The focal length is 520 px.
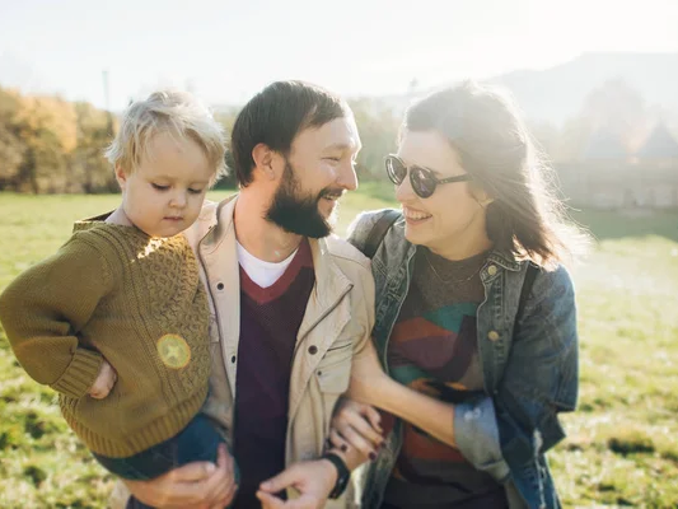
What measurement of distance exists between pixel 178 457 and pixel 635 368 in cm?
870

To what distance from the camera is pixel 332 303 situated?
9.04 feet

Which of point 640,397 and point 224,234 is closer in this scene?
point 224,234

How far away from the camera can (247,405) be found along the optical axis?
8.97ft

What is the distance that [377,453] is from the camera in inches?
110

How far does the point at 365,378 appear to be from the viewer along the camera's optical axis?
2.82m

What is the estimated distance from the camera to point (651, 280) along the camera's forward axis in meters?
19.5

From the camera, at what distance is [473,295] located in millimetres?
2905

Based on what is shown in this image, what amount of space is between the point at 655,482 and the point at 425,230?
4.29 m

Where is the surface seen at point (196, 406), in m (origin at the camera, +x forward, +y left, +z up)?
(2.45, 0.67, -0.71)

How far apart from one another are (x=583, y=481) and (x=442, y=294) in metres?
3.54

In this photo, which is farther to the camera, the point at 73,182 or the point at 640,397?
the point at 73,182

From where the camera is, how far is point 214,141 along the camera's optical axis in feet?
7.87

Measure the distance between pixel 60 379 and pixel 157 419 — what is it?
461 mm

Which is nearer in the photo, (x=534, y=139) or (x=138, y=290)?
(x=138, y=290)

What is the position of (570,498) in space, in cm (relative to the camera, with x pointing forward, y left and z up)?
(495, -216, -227)

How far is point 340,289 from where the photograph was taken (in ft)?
9.13

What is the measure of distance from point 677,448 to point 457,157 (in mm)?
5153

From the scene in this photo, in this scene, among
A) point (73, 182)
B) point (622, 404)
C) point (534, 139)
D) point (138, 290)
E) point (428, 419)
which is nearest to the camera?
point (138, 290)

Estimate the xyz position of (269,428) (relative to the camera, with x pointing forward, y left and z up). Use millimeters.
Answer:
(2780, 373, -924)

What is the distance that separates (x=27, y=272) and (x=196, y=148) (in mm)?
860

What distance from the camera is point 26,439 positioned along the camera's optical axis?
14.5ft

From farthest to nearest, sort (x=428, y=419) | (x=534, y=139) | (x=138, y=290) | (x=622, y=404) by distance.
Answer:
(x=622, y=404), (x=534, y=139), (x=428, y=419), (x=138, y=290)
